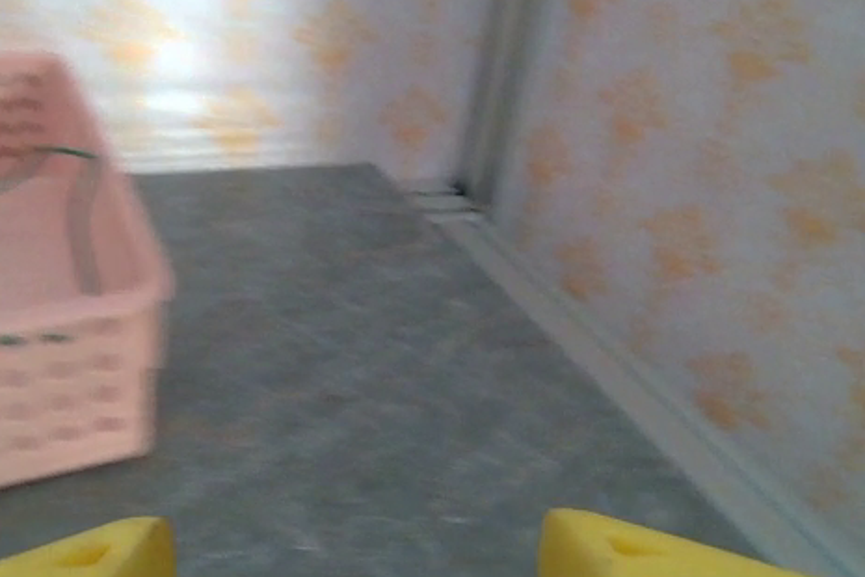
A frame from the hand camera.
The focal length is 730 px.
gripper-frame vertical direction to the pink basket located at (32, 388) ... Down.
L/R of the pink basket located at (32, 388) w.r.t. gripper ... Left.
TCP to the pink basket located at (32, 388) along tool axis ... 0.133 m.
